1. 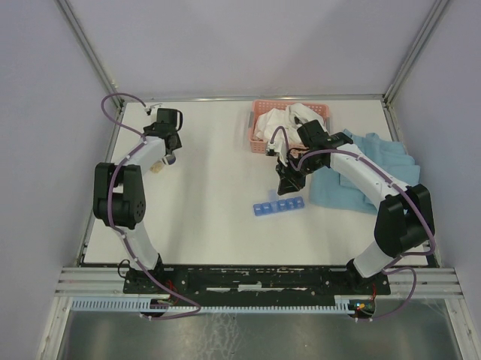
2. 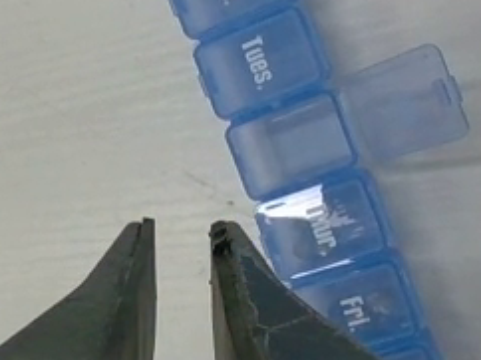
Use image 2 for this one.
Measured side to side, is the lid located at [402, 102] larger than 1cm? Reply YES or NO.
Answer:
YES
